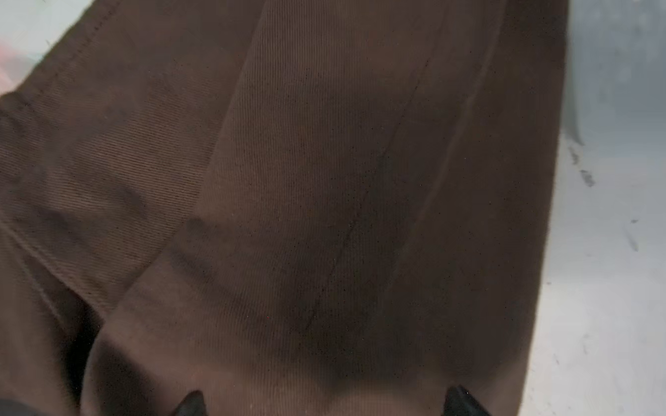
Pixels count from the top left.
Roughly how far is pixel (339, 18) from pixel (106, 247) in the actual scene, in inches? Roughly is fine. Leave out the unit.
6

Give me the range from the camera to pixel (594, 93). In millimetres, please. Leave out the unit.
182

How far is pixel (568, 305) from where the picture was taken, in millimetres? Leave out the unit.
171

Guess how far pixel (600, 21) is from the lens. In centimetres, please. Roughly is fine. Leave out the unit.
19

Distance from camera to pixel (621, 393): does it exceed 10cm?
yes

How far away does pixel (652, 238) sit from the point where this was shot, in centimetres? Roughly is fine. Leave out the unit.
18

